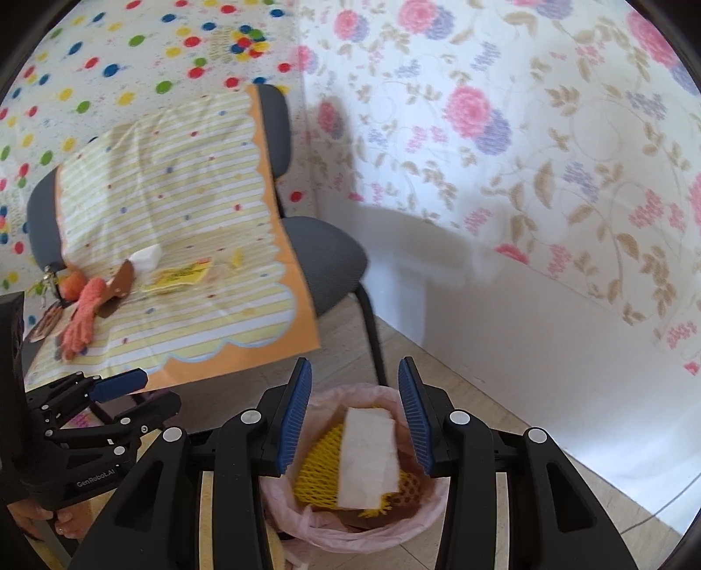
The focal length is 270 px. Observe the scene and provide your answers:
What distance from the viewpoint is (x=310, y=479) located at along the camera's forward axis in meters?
0.34

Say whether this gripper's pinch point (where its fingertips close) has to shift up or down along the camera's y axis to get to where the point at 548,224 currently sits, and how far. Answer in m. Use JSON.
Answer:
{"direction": "up", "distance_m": 0.167}

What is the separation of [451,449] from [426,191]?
0.59 m

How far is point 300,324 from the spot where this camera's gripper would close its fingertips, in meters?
0.18

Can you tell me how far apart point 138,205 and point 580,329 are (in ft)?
3.07

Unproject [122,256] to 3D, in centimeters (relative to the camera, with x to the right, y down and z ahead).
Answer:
(-53.3, -9.8, 45.0)

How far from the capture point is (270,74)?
0.62 m

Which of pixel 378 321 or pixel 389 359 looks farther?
pixel 378 321

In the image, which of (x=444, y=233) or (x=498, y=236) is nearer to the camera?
(x=498, y=236)

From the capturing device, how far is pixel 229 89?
1.441 feet

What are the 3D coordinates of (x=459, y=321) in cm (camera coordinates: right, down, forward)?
(27.2, 5.7, 65.4)

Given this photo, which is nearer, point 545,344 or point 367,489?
point 367,489

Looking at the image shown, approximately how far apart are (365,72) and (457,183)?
0.39 m

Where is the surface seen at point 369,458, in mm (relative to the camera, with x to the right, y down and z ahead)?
(24, 227, 337)

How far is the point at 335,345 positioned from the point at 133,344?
0.67m

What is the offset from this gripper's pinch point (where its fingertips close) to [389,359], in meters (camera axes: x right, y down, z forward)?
(0.110, 0.151, 0.688)

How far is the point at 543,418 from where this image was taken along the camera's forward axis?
0.51 meters

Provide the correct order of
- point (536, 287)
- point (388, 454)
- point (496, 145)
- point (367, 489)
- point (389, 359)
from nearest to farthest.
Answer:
point (367, 489), point (388, 454), point (496, 145), point (536, 287), point (389, 359)

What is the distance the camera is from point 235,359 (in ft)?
0.90

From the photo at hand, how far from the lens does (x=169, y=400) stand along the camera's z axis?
0.14m

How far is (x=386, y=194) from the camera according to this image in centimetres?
67.5

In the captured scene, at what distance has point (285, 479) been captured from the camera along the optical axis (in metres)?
0.32

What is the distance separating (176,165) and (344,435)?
61.9cm

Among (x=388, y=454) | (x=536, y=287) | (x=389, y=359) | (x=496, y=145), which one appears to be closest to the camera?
(x=388, y=454)

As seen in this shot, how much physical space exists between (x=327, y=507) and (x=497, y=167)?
2.086ft

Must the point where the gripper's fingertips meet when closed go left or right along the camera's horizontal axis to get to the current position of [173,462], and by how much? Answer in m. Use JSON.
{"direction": "left", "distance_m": 0.050}

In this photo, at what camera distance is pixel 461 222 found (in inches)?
20.98
